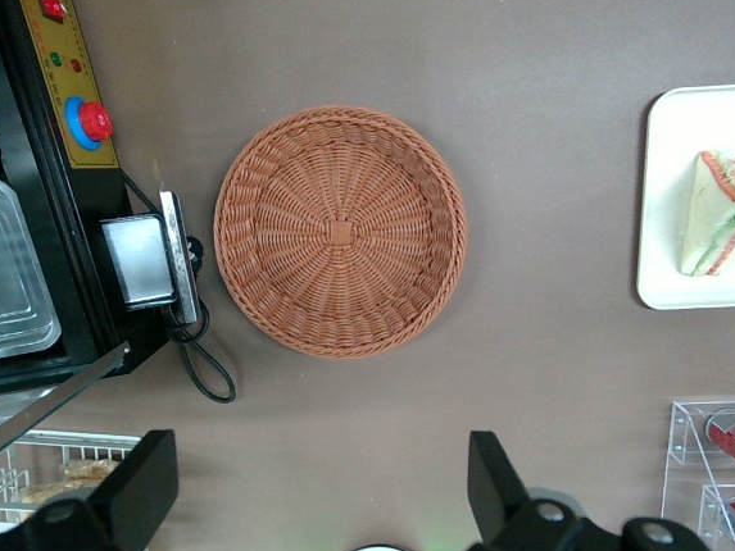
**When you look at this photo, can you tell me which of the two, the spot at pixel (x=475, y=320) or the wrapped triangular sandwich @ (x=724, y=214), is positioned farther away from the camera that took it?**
The spot at pixel (x=475, y=320) is deeper.

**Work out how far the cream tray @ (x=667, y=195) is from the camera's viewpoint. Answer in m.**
That's 0.602 m.

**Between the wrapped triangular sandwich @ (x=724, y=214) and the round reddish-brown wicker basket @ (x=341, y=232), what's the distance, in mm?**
About 418 mm.

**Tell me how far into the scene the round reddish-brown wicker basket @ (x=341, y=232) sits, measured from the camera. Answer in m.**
It's 0.610 m away.

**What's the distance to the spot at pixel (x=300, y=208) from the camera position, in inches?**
23.9 in from the camera.

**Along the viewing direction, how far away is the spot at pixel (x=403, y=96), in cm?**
Approximately 58.8 cm.

